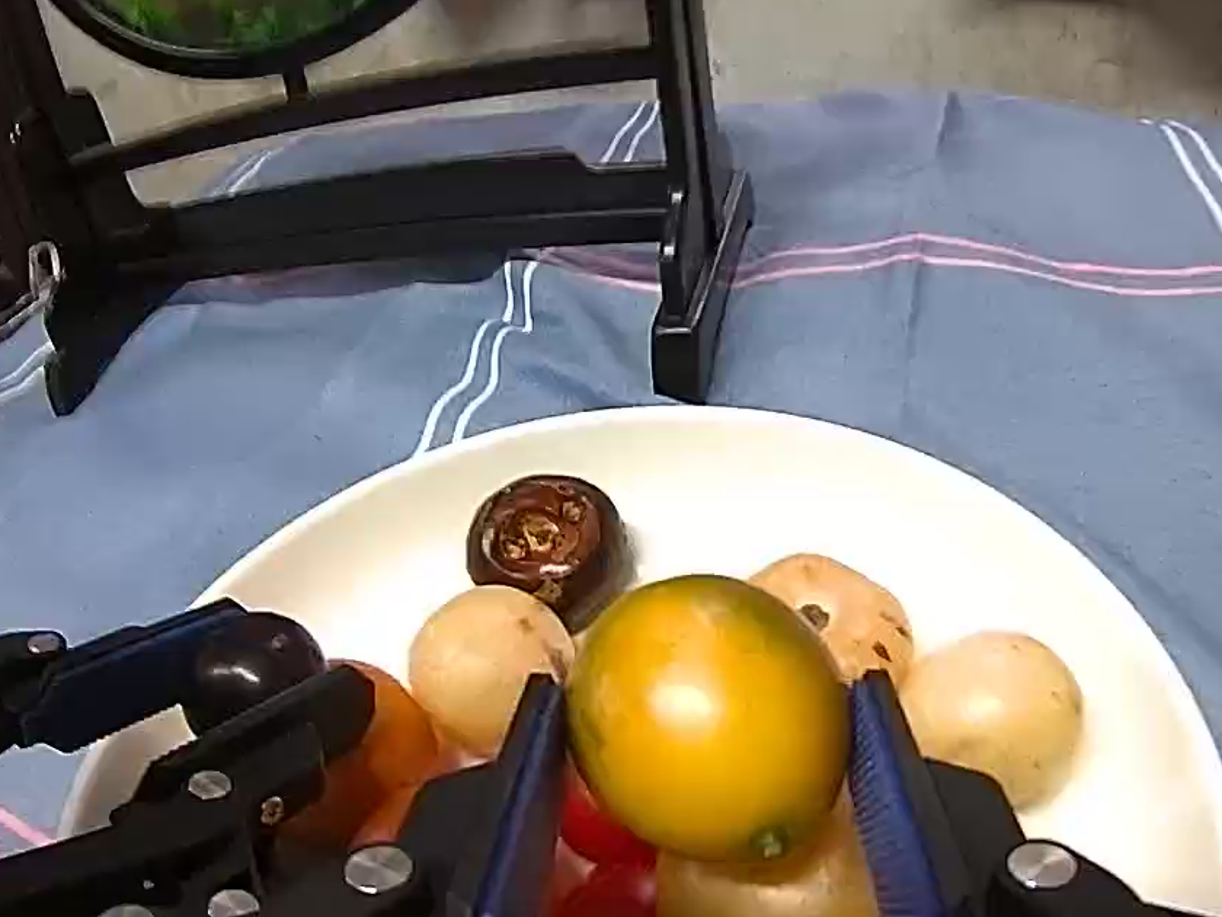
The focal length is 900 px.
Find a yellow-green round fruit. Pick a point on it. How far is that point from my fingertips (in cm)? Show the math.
Where the fingertips would meet: pixel (722, 718), depth ~ 12.9 cm
Yellow-green round fruit: pixel (706, 706), depth ~ 10.7 cm
Ahead = object depth - fingertip depth = 10.7 - 12.9 = -2.2 cm
Right of the fingertips ~ -0.2 cm
Down from the fingertips ~ -0.8 cm
Straight-line distance = sqrt(ahead**2 + right**2 + down**2) = sqrt((-2.2)**2 + (-0.2)**2 + (-0.8)**2) = 2.3 cm
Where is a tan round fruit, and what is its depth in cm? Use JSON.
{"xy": [859, 622], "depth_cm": 18.7}
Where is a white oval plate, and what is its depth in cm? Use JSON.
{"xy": [722, 489], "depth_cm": 23.9}
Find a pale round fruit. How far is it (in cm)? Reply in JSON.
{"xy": [997, 700], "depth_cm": 16.2}
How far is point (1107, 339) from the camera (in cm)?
28.2
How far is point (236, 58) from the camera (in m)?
0.32
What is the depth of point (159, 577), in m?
0.26
